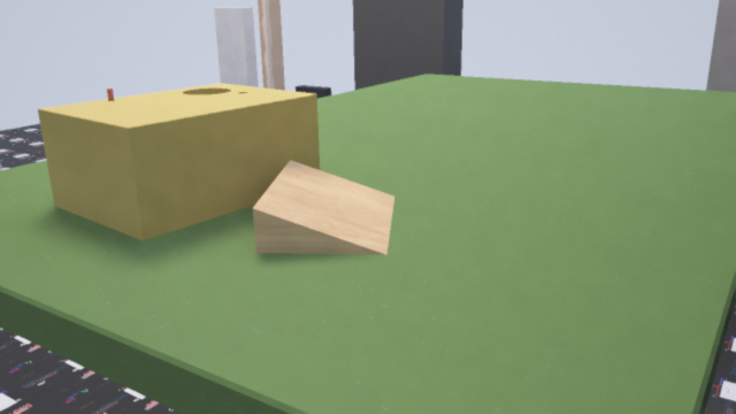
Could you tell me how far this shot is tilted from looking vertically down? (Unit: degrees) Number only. 72
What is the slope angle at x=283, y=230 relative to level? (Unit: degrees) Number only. 90
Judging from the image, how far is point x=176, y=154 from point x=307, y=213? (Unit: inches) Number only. 4.0
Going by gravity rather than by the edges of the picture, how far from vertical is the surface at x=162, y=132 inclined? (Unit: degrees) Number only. 0
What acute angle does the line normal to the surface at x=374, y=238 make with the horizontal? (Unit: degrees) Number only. 70
